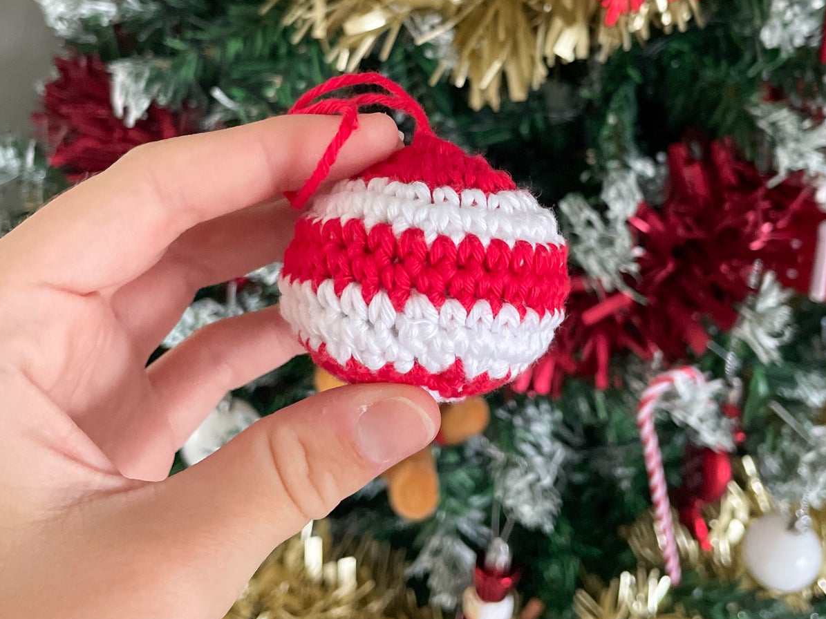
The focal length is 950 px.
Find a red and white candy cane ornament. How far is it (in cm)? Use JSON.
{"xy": [658, 462], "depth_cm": 45.2}
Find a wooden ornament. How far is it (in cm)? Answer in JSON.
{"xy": [421, 465], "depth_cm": 46.3}
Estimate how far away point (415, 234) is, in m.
0.307
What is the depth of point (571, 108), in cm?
49.7
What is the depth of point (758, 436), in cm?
49.6
